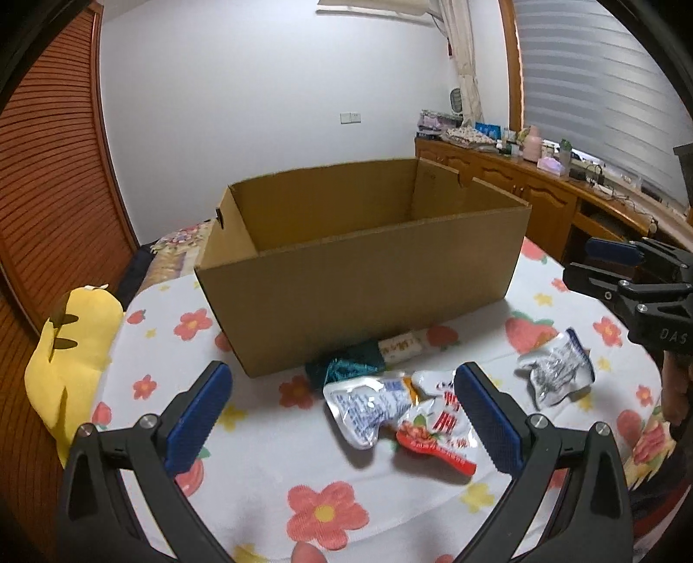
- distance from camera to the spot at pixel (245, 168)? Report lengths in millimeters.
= 1793
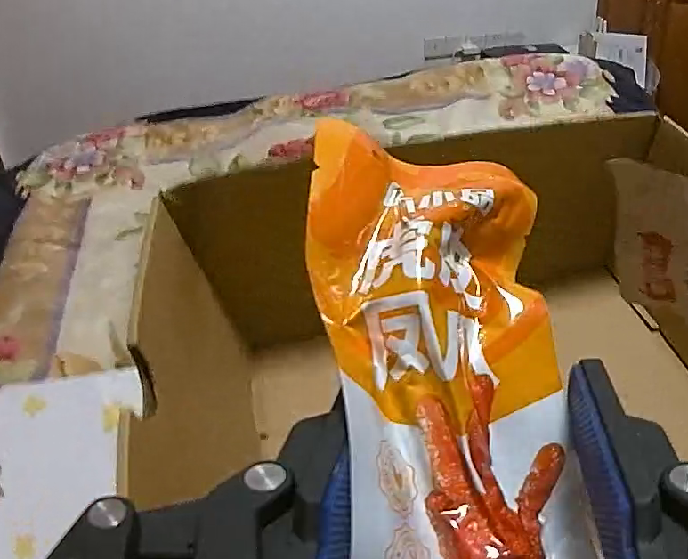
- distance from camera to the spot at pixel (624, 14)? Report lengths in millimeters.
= 1740
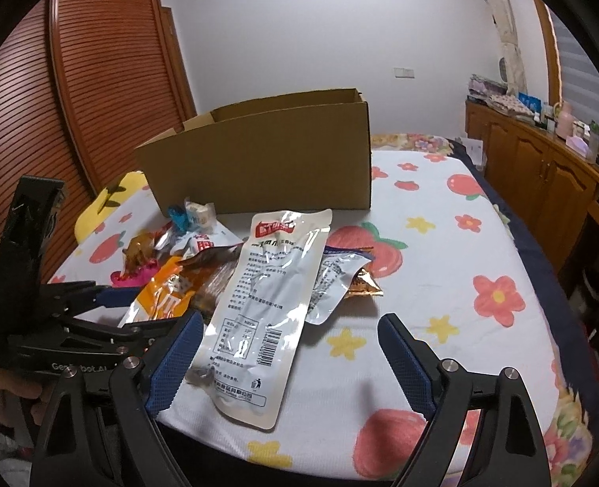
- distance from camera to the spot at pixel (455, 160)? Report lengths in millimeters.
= 360
